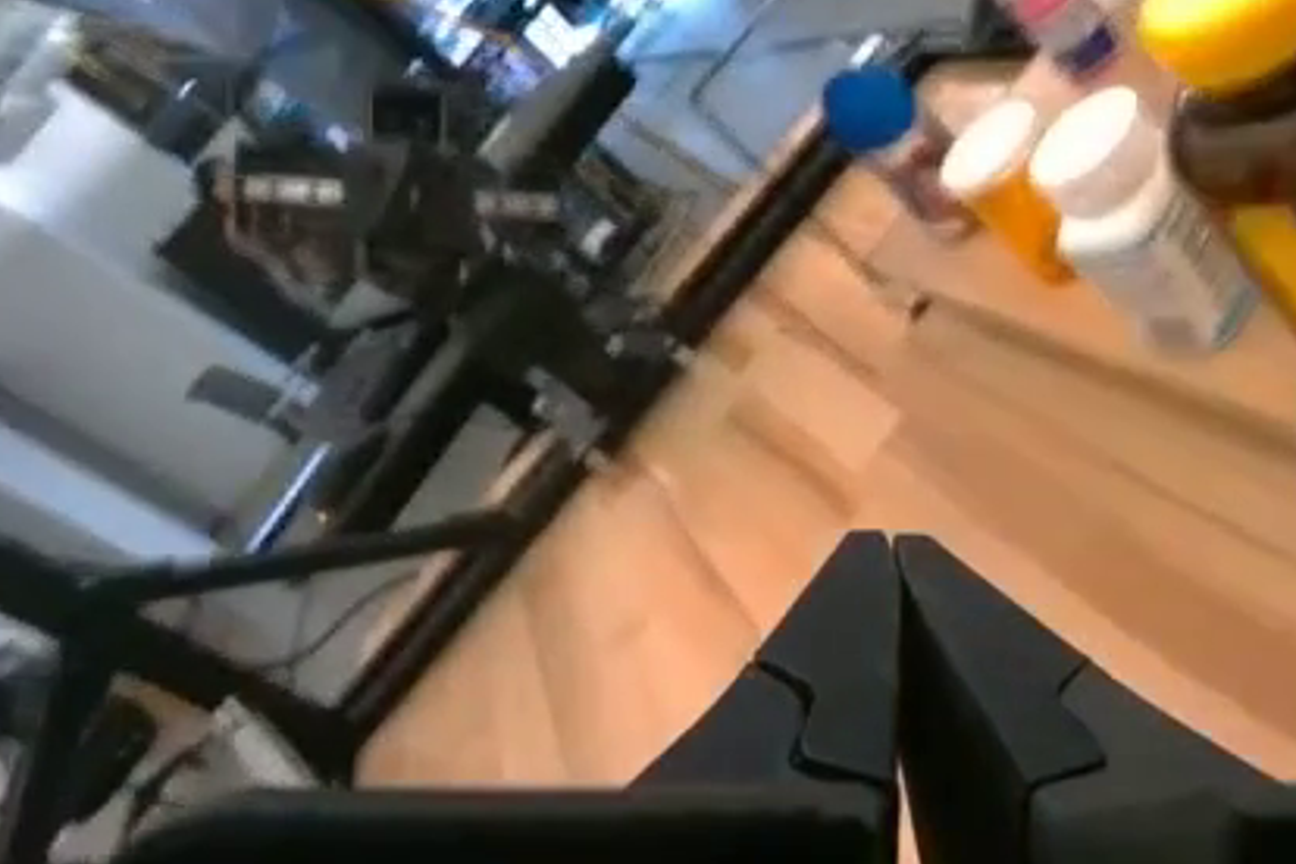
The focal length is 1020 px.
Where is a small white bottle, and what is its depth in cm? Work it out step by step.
Pixel: (1141, 245)
Endpoints: (1064, 115), (1205, 348)
Apparent size = √((1205 − 1064)² + (348 − 115)²) = 272 px
Physical size ≈ 9.1 cm
Depth = focal length × physical size / apparent size = 1020 × 9.1 / 272 = 34.1 cm
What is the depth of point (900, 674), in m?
0.080
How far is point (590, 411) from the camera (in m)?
0.812
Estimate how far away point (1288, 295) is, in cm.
24.5
